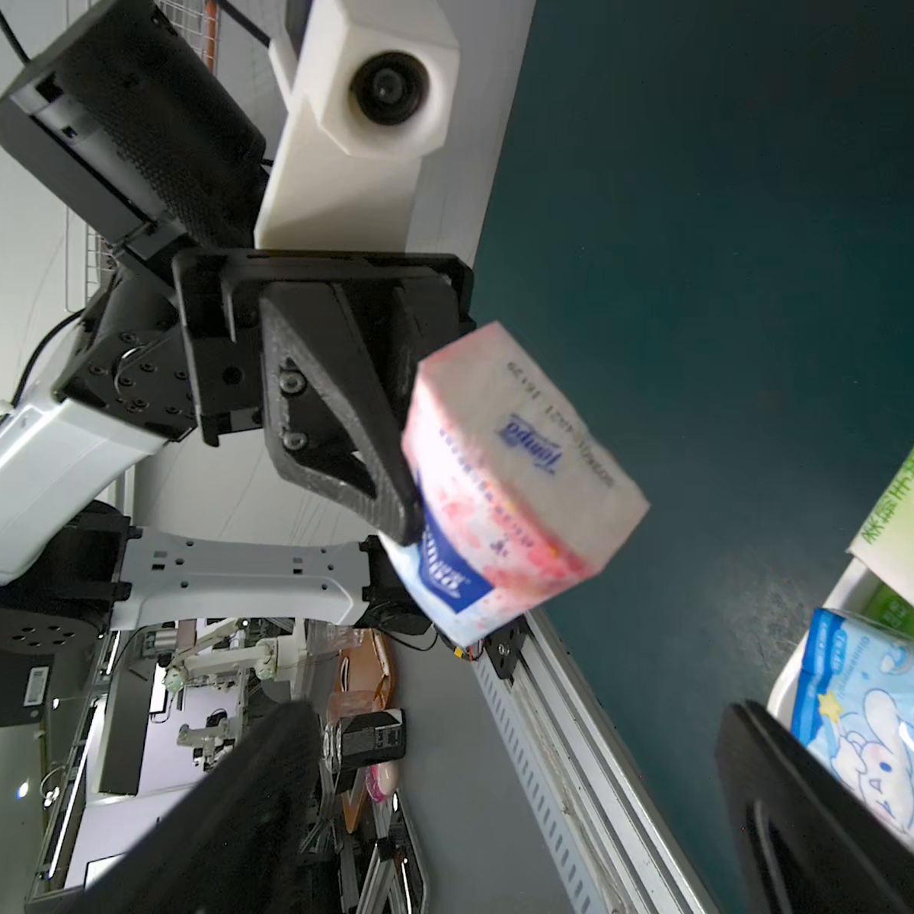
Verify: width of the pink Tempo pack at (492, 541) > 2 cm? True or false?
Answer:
true
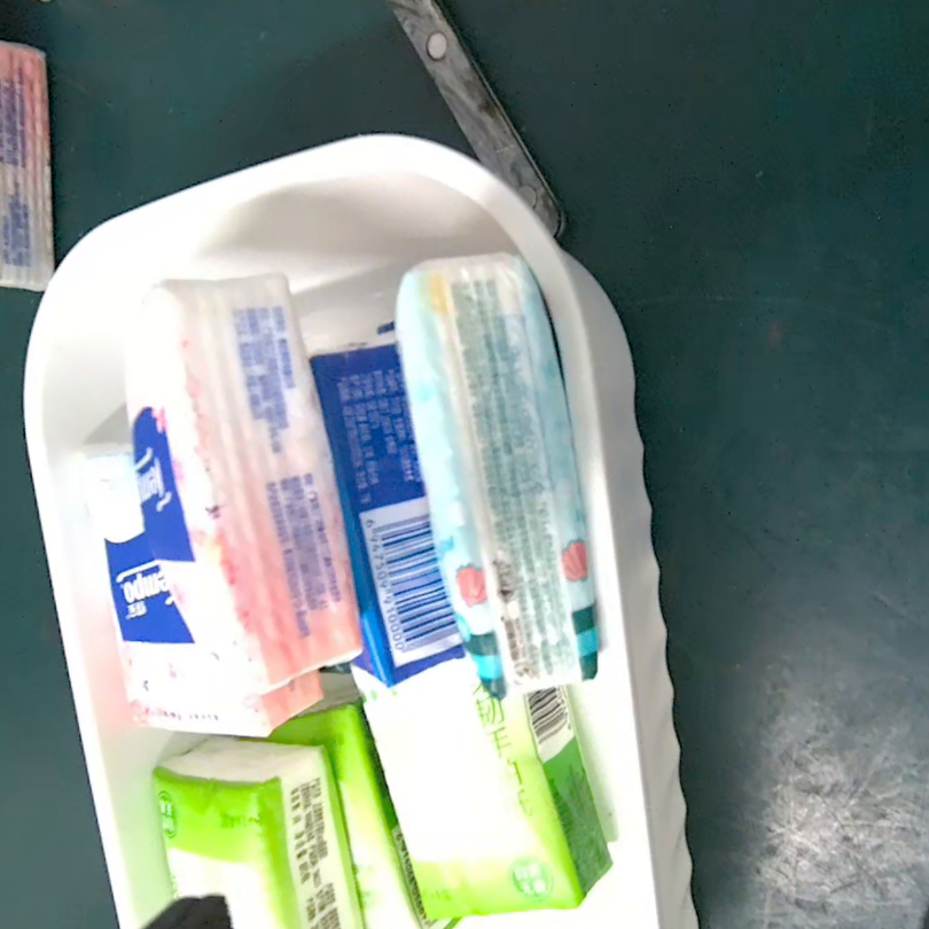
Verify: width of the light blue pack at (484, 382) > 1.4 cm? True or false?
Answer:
true
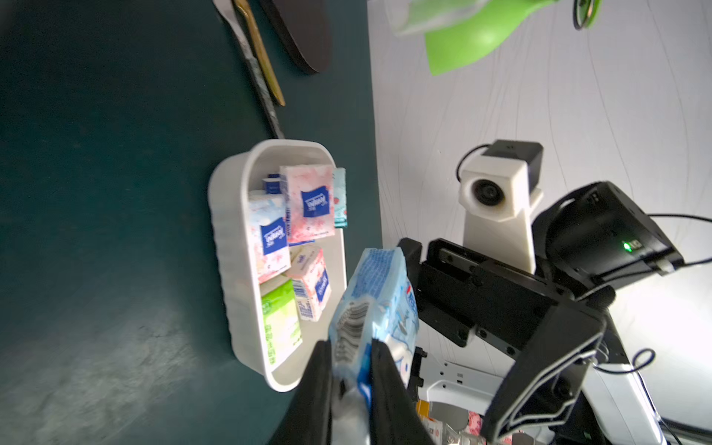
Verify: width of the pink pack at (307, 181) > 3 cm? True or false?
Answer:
true
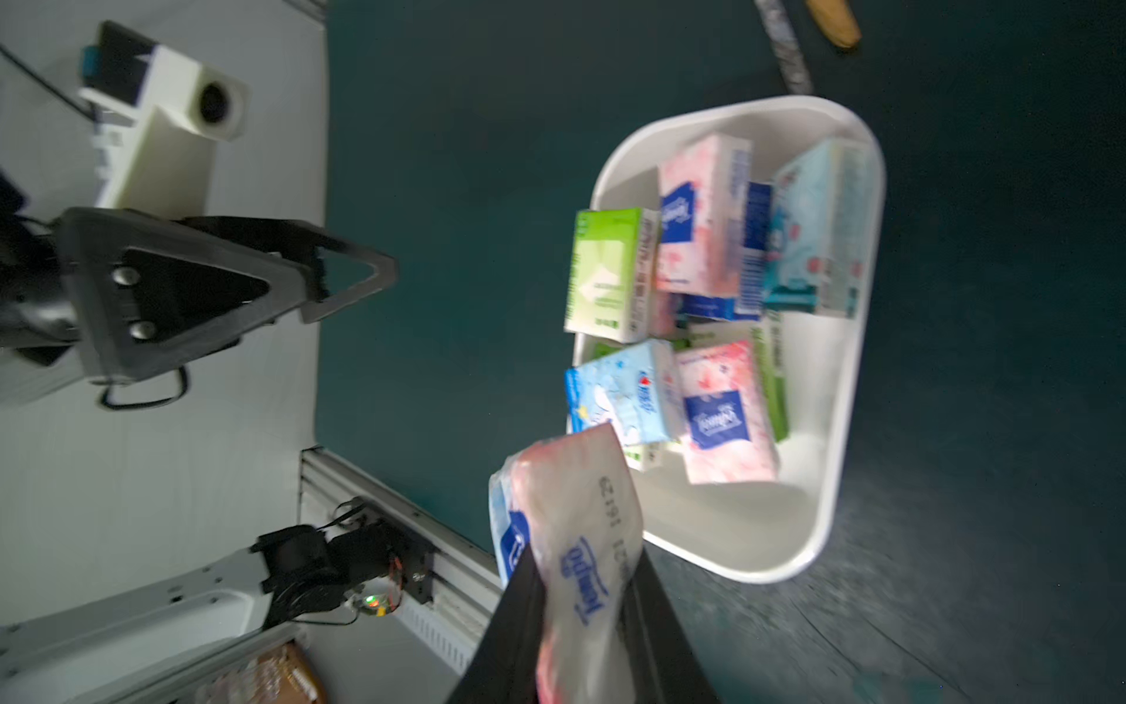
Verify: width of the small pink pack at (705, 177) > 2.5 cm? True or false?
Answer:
true
